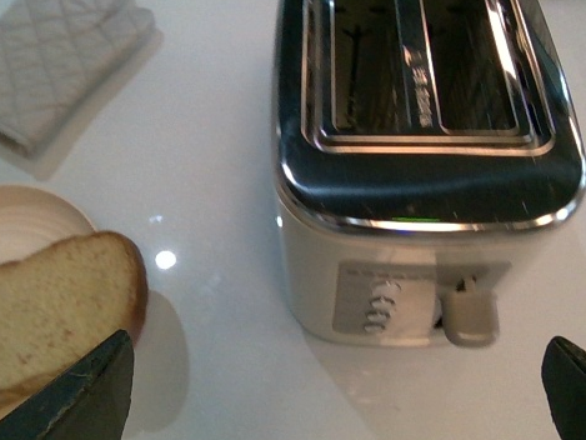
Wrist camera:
Input: Of the spot at <200, 251> and the spot at <261, 364>, which is a longer way from the camera?
Output: spot at <200, 251>
Input: What's the depth to the spot at <435, 145>? (Unit: cm) Leave out the unit.
Output: 23.6
Input: Need depth of the spot at <537, 203> from the camera. (Unit: cm) Leave out the unit.
Output: 22.0
Input: the camera and the spot at <50, 184> less than 70 centimetres apart?
Output: Yes.
Input: What's the depth of the spot at <129, 106> in this frame? (Unit: cm) Leave out the unit.
Output: 52.2
Input: Straight-line distance, the spot at <50, 184> to the spot at <537, 203>? (Unit: cm) Leave out the unit.
Output: 42.0
Input: In this picture, how far from the camera is the spot at <120, 71>? (Unit: cm) Leave out the unit.
Output: 55.1
